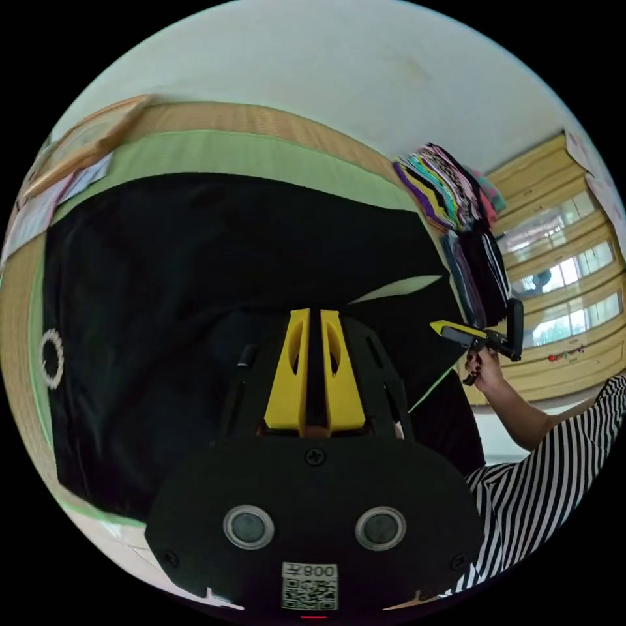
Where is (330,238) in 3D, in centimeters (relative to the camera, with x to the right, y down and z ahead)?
(3.3, -18.4, 39.6)

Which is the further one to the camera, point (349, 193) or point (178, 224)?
point (349, 193)

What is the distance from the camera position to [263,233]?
31.4cm

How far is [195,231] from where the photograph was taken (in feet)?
0.814

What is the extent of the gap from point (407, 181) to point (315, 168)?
72.1 cm

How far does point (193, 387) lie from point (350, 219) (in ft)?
1.696

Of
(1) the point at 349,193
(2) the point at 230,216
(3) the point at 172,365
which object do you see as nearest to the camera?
(3) the point at 172,365

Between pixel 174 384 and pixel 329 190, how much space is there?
58.3 centimetres

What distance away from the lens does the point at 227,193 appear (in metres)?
0.291

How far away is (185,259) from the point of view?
0.767 ft

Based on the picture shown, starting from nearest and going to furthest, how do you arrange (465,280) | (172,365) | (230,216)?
(172,365) → (230,216) → (465,280)

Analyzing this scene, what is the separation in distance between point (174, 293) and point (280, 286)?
0.172 metres

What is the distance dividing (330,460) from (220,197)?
1.352 feet

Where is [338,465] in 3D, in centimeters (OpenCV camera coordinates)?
(0.7, 4.4, 4.5)

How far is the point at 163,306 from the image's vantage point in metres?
0.208

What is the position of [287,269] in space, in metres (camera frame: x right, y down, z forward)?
(-0.052, -0.090, 0.322)

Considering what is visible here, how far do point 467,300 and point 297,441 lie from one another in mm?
1089

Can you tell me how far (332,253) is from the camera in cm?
38.7

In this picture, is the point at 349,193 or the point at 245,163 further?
the point at 349,193

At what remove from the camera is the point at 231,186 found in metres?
0.300

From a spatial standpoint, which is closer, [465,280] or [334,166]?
[334,166]

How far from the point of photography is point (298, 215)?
1.199 ft

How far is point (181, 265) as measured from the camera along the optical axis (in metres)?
0.229
